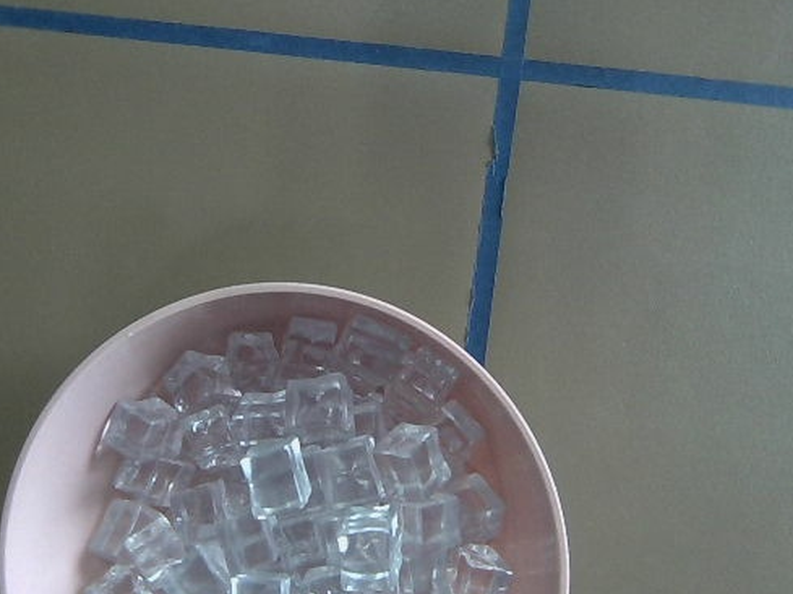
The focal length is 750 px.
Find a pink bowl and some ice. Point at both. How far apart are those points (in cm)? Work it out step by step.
Pink bowl: pixel (59, 494), depth ≈ 29.5 cm
Ice: pixel (274, 469), depth ≈ 28.7 cm
Gap across the image ≈ 8.7 cm
Depth gap = 29.5 − 28.7 = 0.8 cm
Total distance = √(gap across the image² + depth gap²) = √(8.7² + 0.8²) = 8.7 cm
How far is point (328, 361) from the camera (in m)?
0.309
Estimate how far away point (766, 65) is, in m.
0.353
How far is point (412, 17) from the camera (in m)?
0.361
